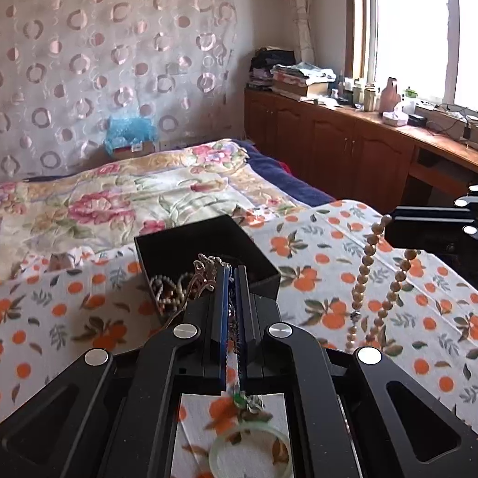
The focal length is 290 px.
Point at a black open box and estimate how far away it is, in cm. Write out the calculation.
Location: (214, 248)
Opposite edges: (134, 242), (269, 260)
Size in the image = √((269 - 134)² + (260 - 242)²) = 136 px
Actual size ≈ 16.1 cm
Distance = focal length · actual size / size in the image = 290 · 16.1 / 136 = 34.3 cm
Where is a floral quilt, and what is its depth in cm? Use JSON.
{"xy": [121, 204], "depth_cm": 106.6}
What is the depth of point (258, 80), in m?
2.16
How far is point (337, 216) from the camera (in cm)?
47.4
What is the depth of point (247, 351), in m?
0.07
